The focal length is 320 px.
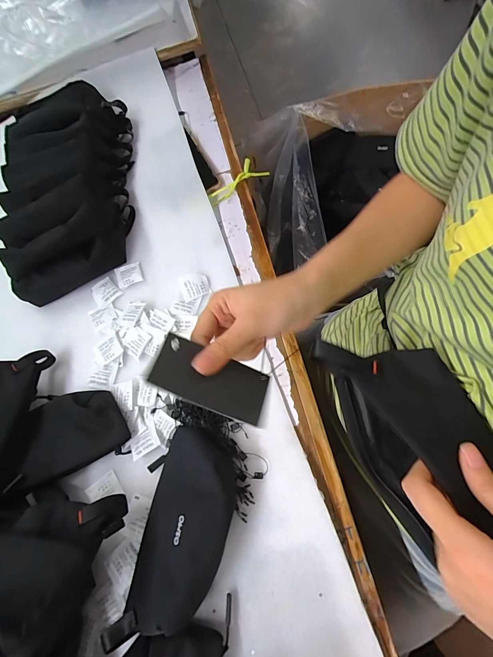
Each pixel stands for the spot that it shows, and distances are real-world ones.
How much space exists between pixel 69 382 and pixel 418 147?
501 millimetres

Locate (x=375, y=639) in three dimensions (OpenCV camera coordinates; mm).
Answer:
(119, 289, 293)

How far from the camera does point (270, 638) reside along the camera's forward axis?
12.33 inches

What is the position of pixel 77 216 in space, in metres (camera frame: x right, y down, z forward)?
(-0.239, -0.159, 0.448)

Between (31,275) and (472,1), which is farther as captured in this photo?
(472,1)

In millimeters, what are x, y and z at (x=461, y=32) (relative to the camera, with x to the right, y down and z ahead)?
(1059, -1454, 1553)

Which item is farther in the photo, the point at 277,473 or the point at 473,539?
the point at 277,473

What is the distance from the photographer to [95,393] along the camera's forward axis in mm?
417

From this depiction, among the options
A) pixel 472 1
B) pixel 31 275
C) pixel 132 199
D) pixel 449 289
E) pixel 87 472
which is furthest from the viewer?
pixel 472 1

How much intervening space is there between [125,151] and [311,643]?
733mm

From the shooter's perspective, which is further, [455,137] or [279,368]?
[279,368]

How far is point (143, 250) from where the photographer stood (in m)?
0.507

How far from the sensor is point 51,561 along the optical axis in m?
0.285

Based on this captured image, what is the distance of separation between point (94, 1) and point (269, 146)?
42.6 cm

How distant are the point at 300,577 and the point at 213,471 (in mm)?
142

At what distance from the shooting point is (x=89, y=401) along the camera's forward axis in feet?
1.315

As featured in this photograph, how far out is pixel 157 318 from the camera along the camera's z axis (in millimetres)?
448

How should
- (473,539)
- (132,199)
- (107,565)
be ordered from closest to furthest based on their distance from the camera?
1. (473,539)
2. (107,565)
3. (132,199)

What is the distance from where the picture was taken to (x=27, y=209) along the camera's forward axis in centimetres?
47.5

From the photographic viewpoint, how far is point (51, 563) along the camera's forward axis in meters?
0.283

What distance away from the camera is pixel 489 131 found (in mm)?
213

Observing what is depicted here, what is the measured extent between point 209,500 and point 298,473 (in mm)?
104

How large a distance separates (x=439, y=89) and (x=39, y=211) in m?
0.512
